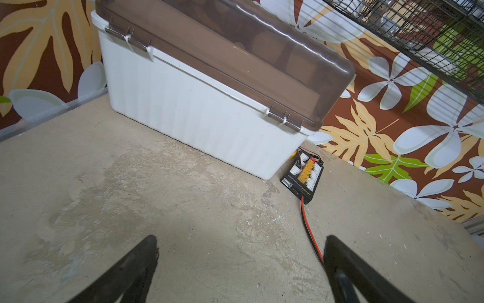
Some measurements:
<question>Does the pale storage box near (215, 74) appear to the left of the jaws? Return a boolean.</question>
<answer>true</answer>
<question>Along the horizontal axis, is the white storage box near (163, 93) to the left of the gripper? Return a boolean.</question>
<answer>true</answer>
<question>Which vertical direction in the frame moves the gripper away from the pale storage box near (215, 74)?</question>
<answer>down</answer>
